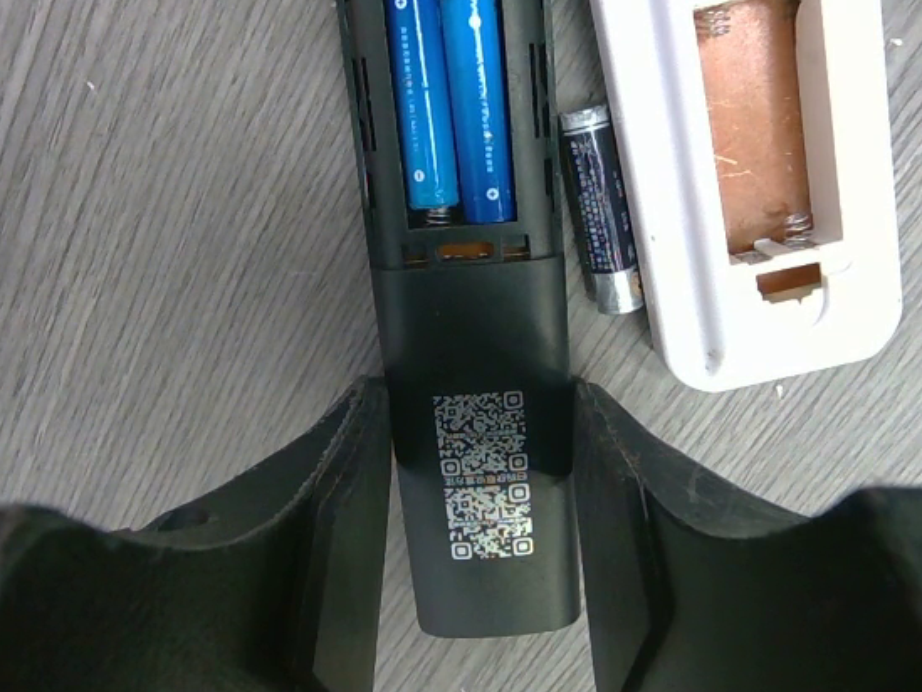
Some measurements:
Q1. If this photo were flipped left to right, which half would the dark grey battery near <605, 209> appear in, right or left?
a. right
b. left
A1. b

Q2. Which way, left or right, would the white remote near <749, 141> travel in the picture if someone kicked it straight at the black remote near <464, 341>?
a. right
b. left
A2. b

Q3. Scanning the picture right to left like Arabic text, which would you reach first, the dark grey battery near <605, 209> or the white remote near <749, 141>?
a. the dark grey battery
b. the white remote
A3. b

